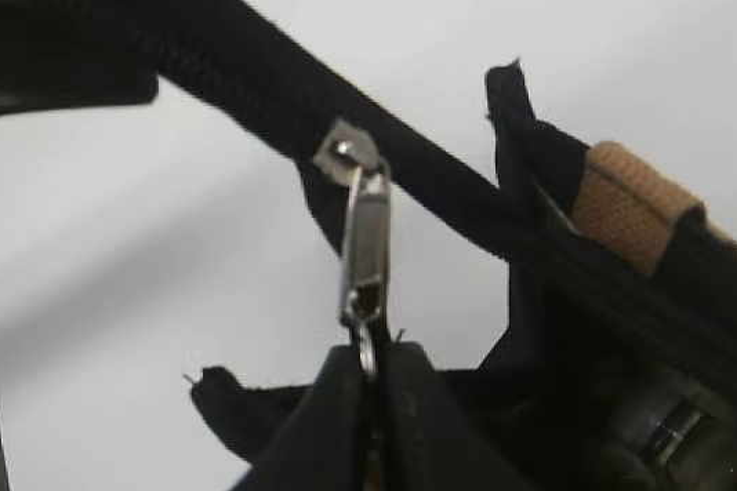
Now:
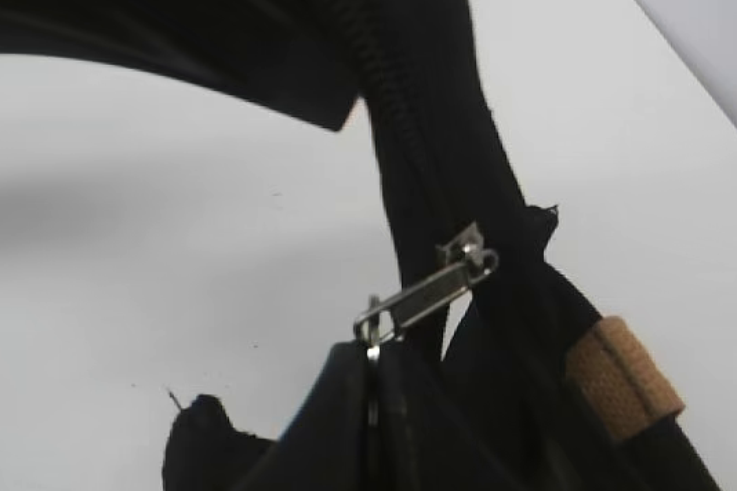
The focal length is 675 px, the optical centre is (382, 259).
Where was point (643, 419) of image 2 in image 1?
[665, 232]
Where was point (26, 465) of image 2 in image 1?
[202, 479]
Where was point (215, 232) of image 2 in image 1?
[292, 226]
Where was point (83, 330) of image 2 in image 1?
[211, 352]
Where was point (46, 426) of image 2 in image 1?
[207, 442]
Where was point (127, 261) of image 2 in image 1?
[227, 280]
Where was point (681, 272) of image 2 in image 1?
out of view
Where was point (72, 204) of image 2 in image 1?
[169, 249]
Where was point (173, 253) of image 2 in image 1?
[262, 258]
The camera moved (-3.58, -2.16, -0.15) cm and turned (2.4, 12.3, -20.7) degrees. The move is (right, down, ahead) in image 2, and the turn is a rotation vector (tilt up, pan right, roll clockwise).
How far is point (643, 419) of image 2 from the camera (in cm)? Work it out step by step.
Match in image 1: (665, 232)
Lens distortion: small
With the camera's turn undone = (665, 232) rotated by (-2.4, -12.3, 20.7) degrees = (497, 331)
Disparity in x = 497 - 643 = -146 px
Pixels from centre = 497 - 382 = 115 px
Depth = (focal length × move right - pixels from centre × move ahead) / disparity = (675 × (-3.58) - 115 × (-0.15)) / (-146) = (-2416.5 - (-17.25)) / (-146) = -2399.25 / (-146) = 16.4 cm
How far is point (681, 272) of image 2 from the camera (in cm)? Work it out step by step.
Match in image 1: out of view, so can't triangulate
Depth ≈ 38.8 cm
